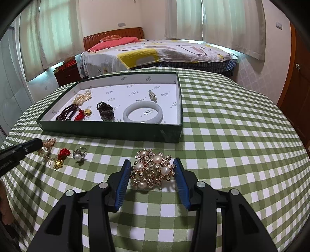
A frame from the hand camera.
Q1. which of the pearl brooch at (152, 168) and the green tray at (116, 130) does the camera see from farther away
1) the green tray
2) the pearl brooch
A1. 1

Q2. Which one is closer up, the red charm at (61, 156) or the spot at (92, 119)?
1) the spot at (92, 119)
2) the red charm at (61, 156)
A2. 2

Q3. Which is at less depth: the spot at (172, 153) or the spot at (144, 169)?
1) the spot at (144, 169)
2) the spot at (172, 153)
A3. 1

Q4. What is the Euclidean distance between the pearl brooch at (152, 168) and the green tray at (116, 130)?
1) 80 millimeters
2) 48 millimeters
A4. 1

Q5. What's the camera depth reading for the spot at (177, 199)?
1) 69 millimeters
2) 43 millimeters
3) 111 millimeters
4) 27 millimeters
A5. 3

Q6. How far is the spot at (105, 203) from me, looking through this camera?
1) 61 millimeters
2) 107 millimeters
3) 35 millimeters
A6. 1

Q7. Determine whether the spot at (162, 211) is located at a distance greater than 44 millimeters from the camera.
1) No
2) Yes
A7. 2

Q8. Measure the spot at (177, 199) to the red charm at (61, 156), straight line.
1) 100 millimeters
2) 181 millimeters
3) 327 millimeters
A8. 2

